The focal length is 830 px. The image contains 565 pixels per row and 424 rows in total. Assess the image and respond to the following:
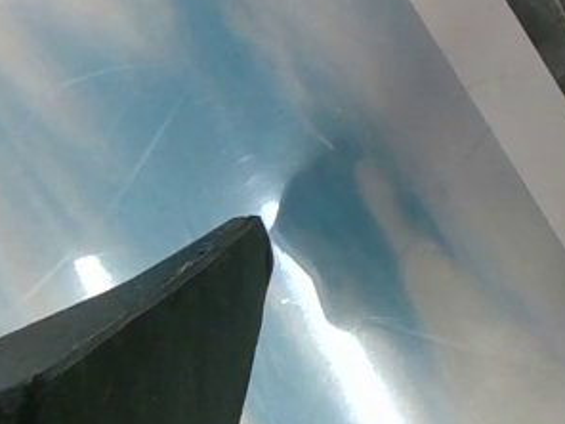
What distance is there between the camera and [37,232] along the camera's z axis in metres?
0.190

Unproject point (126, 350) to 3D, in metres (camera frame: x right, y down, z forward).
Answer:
(-0.016, 0.015, 0.098)

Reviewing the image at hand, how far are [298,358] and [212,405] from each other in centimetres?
5.0

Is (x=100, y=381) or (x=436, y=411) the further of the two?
(x=436, y=411)

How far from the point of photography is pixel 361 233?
162 millimetres

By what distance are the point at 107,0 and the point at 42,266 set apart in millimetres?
59

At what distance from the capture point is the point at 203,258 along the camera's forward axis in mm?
124

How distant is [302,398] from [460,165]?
6.0 cm

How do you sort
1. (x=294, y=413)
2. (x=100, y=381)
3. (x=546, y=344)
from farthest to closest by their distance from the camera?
1. (x=294, y=413)
2. (x=546, y=344)
3. (x=100, y=381)

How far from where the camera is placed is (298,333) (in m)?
0.174

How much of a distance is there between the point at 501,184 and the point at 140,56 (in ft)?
0.244

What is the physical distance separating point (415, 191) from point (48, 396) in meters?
0.088

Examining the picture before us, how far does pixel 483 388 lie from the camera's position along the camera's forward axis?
16.2cm

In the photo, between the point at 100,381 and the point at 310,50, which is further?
the point at 310,50

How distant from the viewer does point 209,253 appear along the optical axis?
12.7cm

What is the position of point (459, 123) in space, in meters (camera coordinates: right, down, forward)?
(0.033, -0.016, 0.150)

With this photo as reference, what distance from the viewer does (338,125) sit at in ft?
0.518

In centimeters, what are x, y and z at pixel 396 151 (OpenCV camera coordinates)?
(2.2, -1.1, 15.5)

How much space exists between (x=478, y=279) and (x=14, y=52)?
103 millimetres

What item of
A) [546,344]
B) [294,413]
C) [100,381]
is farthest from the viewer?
[294,413]

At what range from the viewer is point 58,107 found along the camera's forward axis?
0.589 feet

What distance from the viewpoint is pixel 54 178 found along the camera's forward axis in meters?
0.185
